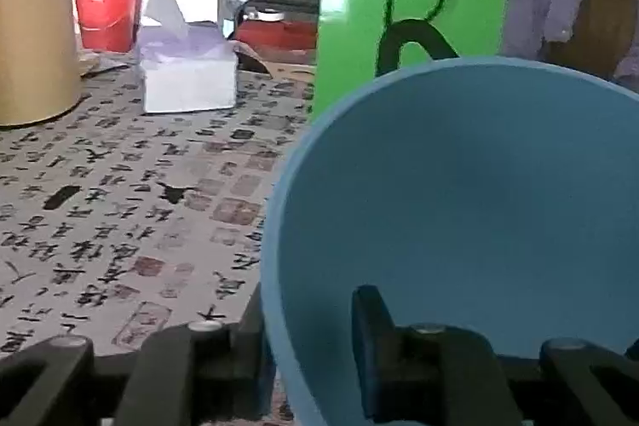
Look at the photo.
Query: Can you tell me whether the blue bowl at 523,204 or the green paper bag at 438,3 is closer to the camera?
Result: Of the blue bowl at 523,204 and the green paper bag at 438,3, the lower depth value goes to the blue bowl.
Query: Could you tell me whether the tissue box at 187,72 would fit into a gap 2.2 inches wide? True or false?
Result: false
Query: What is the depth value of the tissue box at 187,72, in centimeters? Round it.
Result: The depth of the tissue box at 187,72 is 69 centimeters.
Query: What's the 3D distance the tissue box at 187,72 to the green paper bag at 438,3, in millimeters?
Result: A string stretched from the tissue box at 187,72 to the green paper bag at 438,3 would measure 285 millimeters.
